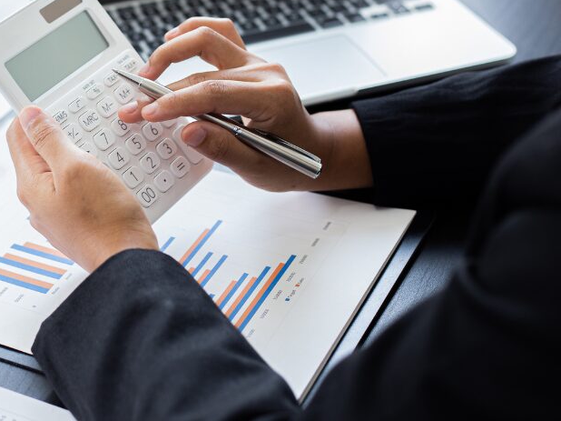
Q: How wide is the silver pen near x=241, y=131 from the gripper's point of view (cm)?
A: 0.9
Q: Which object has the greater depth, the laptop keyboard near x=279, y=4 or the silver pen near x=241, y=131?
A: laptop keyboard
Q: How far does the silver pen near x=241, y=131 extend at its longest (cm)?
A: 14.2
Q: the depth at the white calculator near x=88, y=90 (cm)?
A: 79.4
